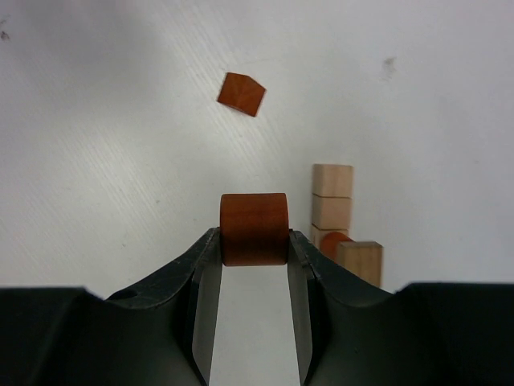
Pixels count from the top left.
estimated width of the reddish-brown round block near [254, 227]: 30 mm.
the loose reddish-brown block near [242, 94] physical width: 40 mm.
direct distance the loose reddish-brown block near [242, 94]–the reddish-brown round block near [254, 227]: 177 mm.
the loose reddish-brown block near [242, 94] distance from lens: 281 mm.
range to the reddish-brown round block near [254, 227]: 136 mm.
